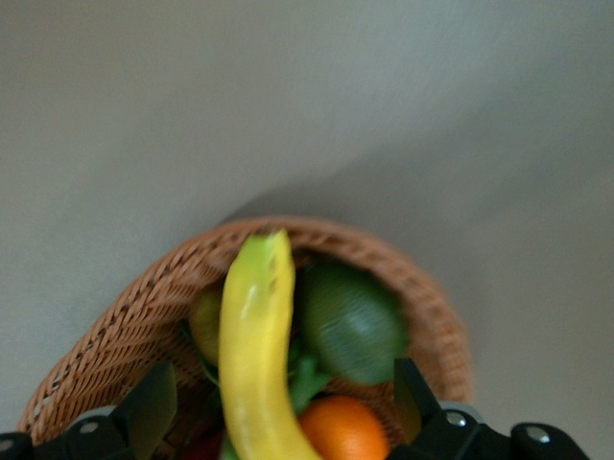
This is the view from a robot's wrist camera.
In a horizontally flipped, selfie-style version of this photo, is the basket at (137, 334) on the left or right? Right.
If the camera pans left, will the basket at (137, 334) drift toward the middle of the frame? Yes.
